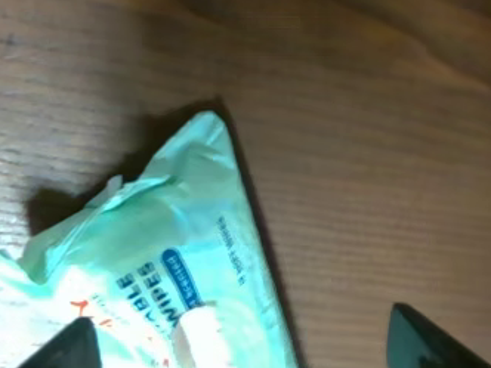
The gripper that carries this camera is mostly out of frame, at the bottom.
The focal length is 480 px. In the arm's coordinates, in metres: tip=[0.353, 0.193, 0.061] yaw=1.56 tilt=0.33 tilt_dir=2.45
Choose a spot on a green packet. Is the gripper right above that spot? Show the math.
Green packet: pixel (150, 266)
Going straight down, the gripper lands at: (204, 283)
Error right in the image ≈ -0.015 m
Error up in the image ≈ 0.006 m
Image right, in the arm's axes = (cos(yaw), sin(yaw)) = (cos(1.56), sin(1.56)) = (0.011, 1.000)
Image up, in the arm's axes = (-sin(yaw), cos(yaw)) = (-1.000, 0.011)
Move = error right * image right + error up * image up = -0.015 * (0.011, 1.000) + 0.006 * (-1.000, 0.011) = (-0.006, -0.015) m
New position = tip + move = (0.353, 0.193) + (-0.006, -0.015) = (0.347, 0.178) m
Distance to move = sqrt((-0.006)^2 + (-0.015)^2) = 0.016 m
Lined up (within 0.02 m)? 0.016 < 0.02, so yes
